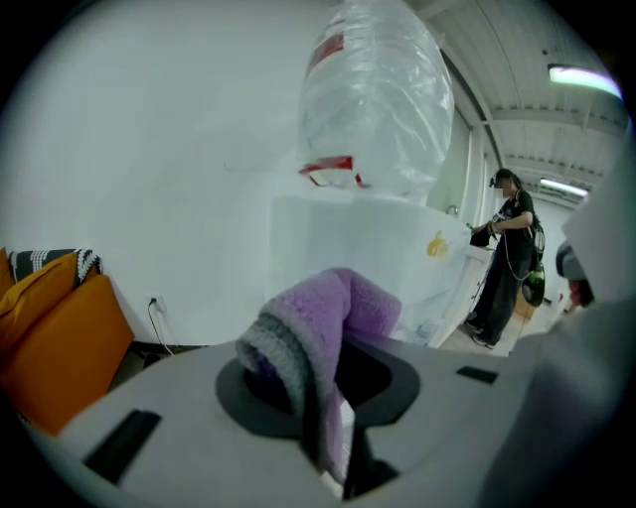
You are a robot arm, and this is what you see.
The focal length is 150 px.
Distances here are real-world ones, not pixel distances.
<question>need distance the spot at (251, 236) to the spot at (205, 161)
Roughly is fine. Write numbers in words.</question>
<answer>Thirty-two centimetres</answer>
<question>What is the depth value of the spot at (202, 305)? Roughly is fine. Write numbers in words.</question>
<answer>Fifty-four centimetres</answer>
<question>I'm checking: the spot at (233, 287) further than 29 centimetres from the camera? (Y/N)</question>
<answer>Y</answer>
<question>Relative to the camera, is the spot at (251, 236) farther off than the spot at (439, 186)? (Y/N)</question>
<answer>N</answer>
<question>At what distance from the camera does the spot at (205, 161) appear? Roughly is fine. Write numbers in words.</question>
<answer>Forty centimetres</answer>
<question>Tell me how far into the scene the spot at (256, 266) sits, measured from the camera. Roughly is fine. Write numbers in words.</question>
<answer>Fifty-nine centimetres</answer>
<question>From this vantage point, how far off is the spot at (217, 137)? Roughly is fine. Write numbers in words.</question>
<answer>Thirty-eight centimetres</answer>
